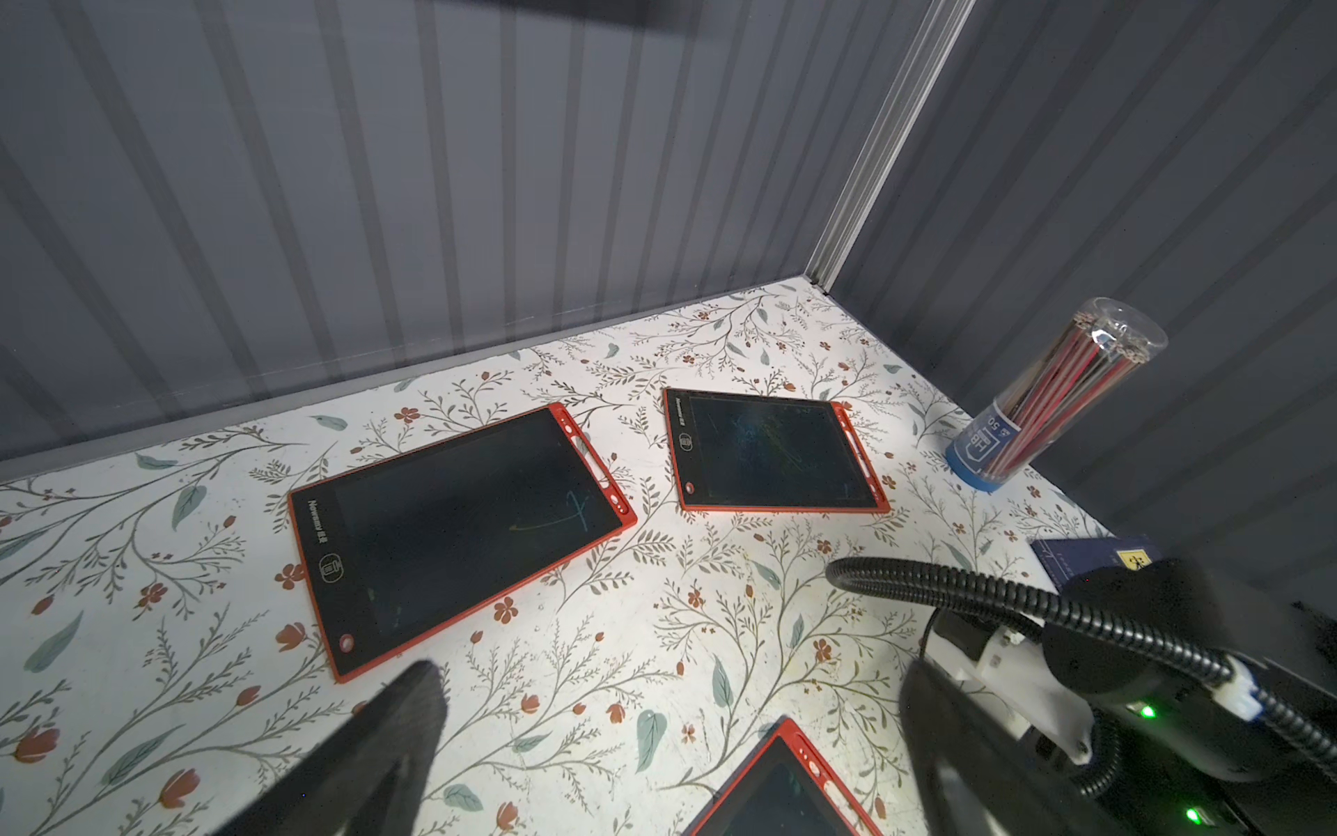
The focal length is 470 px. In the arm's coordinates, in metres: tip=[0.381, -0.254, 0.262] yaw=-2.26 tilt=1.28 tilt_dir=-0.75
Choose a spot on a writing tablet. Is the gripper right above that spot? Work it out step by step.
Writing tablet: pixel (782, 796)
Going straight down, the gripper lands: below the picture
Error right in the picture ≈ 0.125 m
Error up in the picture ≈ 0.023 m
Picture right, in the arm's axes = (cos(yaw), sin(yaw)) = (cos(-2.26), sin(-2.26)) = (-0.636, -0.772)
Picture up, in the arm's axes = (-sin(yaw), cos(yaw)) = (0.772, -0.636)
Move = error right × picture right + error up × picture up = 0.125 × (-0.636, -0.772) + 0.023 × (0.772, -0.636) = (-0.062, -0.111) m
Target = tip + move = (0.381, -0.254) + (-0.062, -0.111) = (0.319, -0.365) m
Length of the move = √((-0.062)² + (-0.111)²) = 0.127 m
Lined up (within 0.02 m)? 0.127 ≥ 0.02, so no
